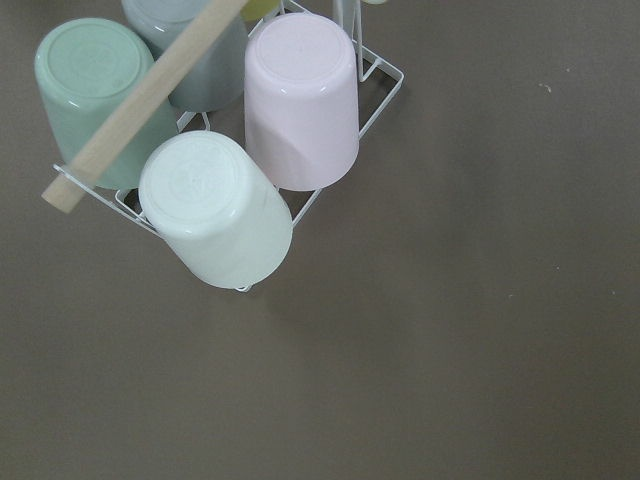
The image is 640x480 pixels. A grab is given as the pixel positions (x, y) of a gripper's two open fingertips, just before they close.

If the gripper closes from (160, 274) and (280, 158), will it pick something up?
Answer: Yes

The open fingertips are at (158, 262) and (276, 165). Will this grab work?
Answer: Yes

